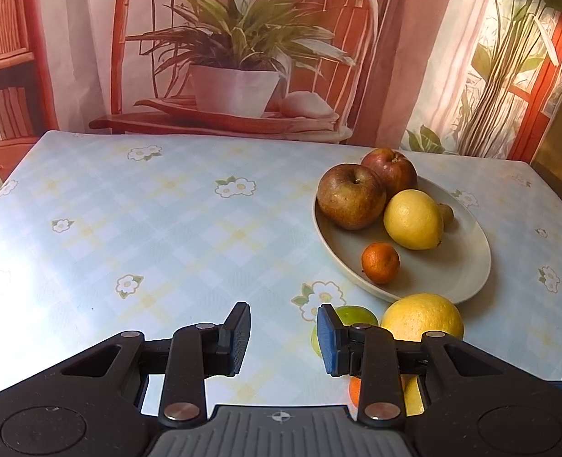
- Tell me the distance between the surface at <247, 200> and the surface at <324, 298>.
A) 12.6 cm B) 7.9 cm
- A)
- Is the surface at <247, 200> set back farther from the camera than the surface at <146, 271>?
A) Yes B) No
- A)
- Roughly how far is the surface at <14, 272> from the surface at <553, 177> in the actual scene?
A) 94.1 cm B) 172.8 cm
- A)
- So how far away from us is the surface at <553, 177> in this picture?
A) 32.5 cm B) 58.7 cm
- B)
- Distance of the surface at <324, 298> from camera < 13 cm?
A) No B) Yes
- A)
